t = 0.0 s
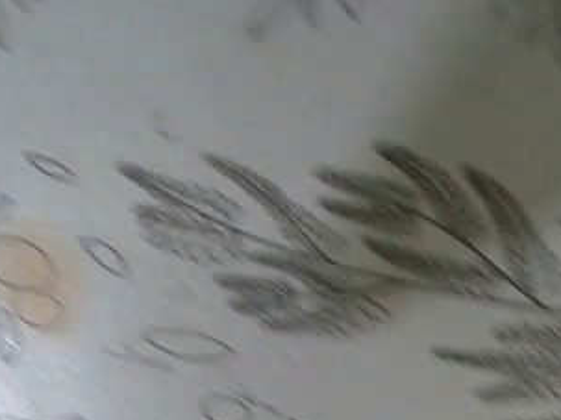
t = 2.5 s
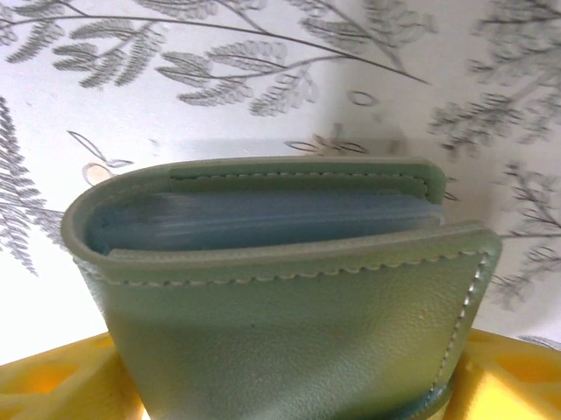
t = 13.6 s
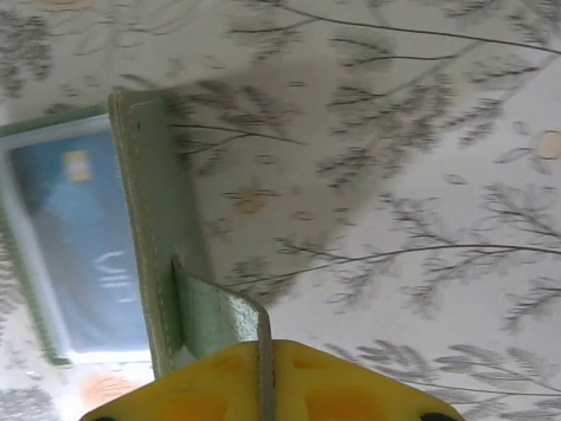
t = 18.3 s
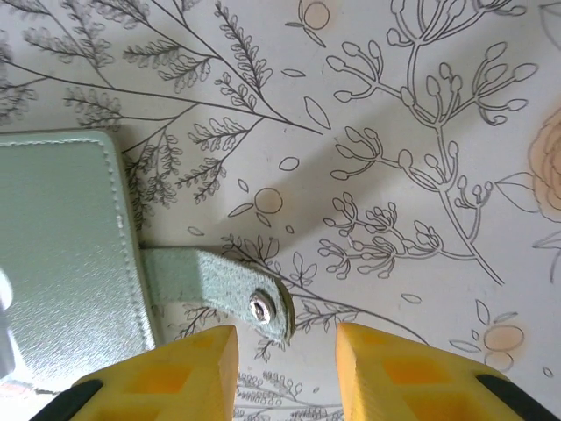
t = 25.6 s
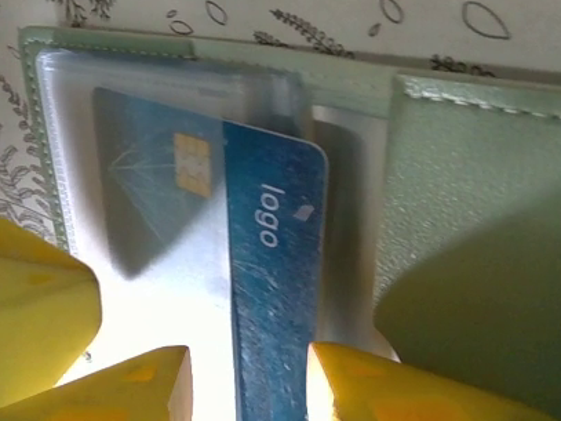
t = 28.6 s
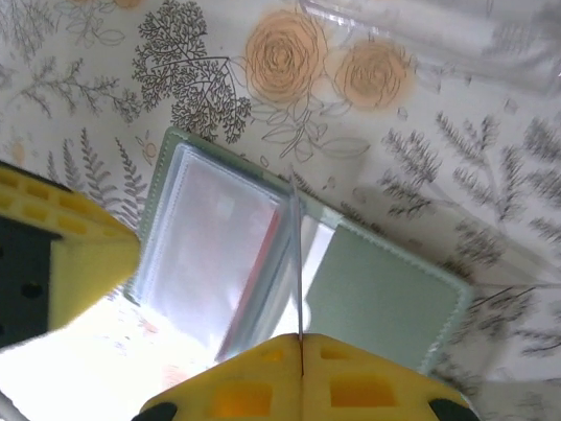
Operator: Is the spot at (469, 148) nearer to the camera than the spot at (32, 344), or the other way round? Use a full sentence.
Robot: Of the spot at (32, 344) and the spot at (469, 148), the shallower in depth is the spot at (469, 148).
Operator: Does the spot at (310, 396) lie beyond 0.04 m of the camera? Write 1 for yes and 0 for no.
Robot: 1
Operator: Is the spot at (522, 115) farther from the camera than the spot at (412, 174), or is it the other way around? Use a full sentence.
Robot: In this photo, of the spot at (522, 115) and the spot at (412, 174), the more distant one is the spot at (412, 174).
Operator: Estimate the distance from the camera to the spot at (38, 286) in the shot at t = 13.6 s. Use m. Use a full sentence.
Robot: The spot at (38, 286) in the shot at t = 13.6 s appears at a camera distance of 0.183 m.
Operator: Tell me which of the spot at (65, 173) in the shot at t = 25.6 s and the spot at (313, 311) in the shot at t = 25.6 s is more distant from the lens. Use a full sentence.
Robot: Between the spot at (65, 173) in the shot at t = 25.6 s and the spot at (313, 311) in the shot at t = 25.6 s, the greater distance from the camera belongs to the spot at (65, 173) in the shot at t = 25.6 s.
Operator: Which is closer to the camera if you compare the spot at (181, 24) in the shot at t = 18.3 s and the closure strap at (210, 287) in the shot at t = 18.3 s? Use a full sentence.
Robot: Of the two, the spot at (181, 24) in the shot at t = 18.3 s and the closure strap at (210, 287) in the shot at t = 18.3 s, the one nearest the camera is the spot at (181, 24) in the shot at t = 18.3 s.
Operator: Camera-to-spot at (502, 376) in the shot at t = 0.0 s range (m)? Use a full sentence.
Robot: Along the camera's viewing axis, the spot at (502, 376) in the shot at t = 0.0 s is 0.084 m out.
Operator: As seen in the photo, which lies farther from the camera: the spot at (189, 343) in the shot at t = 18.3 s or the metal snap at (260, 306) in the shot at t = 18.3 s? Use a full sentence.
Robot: Depth comparison of the spot at (189, 343) in the shot at t = 18.3 s and the metal snap at (260, 306) in the shot at t = 18.3 s: the farther is the metal snap at (260, 306) in the shot at t = 18.3 s.
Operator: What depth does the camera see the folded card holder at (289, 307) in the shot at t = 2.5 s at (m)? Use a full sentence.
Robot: The estimated depth of the folded card holder at (289, 307) in the shot at t = 2.5 s from the camera is 0.053 m.
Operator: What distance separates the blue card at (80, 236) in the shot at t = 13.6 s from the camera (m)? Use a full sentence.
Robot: Judging by eye, the blue card at (80, 236) in the shot at t = 13.6 s is 0.168 m from the camera.
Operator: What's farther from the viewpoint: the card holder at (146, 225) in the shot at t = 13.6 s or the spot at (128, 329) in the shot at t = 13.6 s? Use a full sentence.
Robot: Of the card holder at (146, 225) in the shot at t = 13.6 s and the spot at (128, 329) in the shot at t = 13.6 s, the one farther from the camera is the spot at (128, 329) in the shot at t = 13.6 s.
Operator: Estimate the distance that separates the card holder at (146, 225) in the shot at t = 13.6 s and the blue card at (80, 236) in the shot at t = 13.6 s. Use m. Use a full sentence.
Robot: The straight-line distance between the card holder at (146, 225) in the shot at t = 13.6 s and the blue card at (80, 236) in the shot at t = 13.6 s is 0.053 m.
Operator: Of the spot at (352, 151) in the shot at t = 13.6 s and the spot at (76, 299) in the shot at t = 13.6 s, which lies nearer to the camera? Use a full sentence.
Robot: Of the spot at (352, 151) in the shot at t = 13.6 s and the spot at (76, 299) in the shot at t = 13.6 s, nearest the camera position is the spot at (352, 151) in the shot at t = 13.6 s.
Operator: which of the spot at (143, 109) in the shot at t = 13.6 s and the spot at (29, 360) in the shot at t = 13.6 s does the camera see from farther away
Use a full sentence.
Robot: Of the spot at (143, 109) in the shot at t = 13.6 s and the spot at (29, 360) in the shot at t = 13.6 s, the more remote from the camera is the spot at (29, 360) in the shot at t = 13.6 s.
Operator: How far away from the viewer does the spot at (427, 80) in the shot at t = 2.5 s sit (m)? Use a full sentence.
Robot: Seen from the camera, the spot at (427, 80) in the shot at t = 2.5 s lies at a depth of 0.077 m.
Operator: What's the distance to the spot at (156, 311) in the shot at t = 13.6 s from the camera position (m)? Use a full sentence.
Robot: The range from the camera to the spot at (156, 311) in the shot at t = 13.6 s is 0.129 m.
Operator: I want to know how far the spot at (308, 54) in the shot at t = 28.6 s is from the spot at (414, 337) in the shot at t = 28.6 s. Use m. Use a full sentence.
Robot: As the crow flies, the spot at (308, 54) in the shot at t = 28.6 s to the spot at (414, 337) in the shot at t = 28.6 s is 0.123 m.
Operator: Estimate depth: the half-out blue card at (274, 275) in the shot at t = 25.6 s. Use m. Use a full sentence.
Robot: The distance from the camera to the half-out blue card at (274, 275) in the shot at t = 25.6 s comes out to 0.095 m.
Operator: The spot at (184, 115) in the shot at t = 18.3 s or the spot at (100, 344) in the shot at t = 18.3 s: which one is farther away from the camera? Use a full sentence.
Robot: Given the spot at (184, 115) in the shot at t = 18.3 s and the spot at (100, 344) in the shot at t = 18.3 s, the farther one from the lens is the spot at (100, 344) in the shot at t = 18.3 s.
